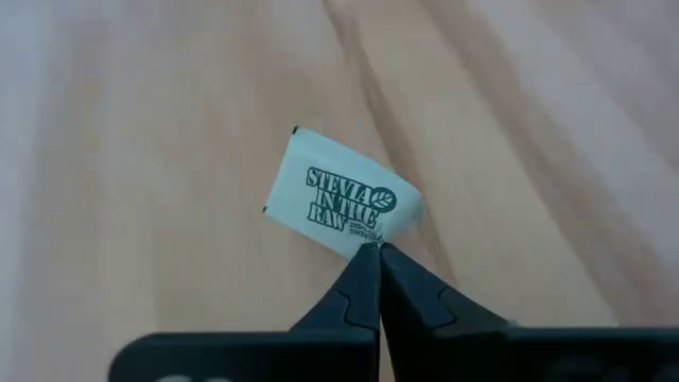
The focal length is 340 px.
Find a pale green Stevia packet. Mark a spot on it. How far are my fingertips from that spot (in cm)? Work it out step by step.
Where the fingertips would meet: pixel (374, 255), depth ≈ 11.0 cm
Pale green Stevia packet: pixel (341, 200), depth ≈ 10.7 cm
Ahead = object depth - fingertip depth = 10.7 - 11.0 = -0.3 cm
Right of the fingertips ≈ -1.0 cm
Down from the fingertips ≈ -1.7 cm
Straight-line distance = sqrt(ahead^2 + right^2 + down^2) = sqrt((-0.3)^2 + (-1.0)^2 + (-1.7)^2) = 2.0 cm
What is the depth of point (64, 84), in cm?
21.3
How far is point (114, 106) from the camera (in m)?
0.196
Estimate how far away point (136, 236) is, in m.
0.158
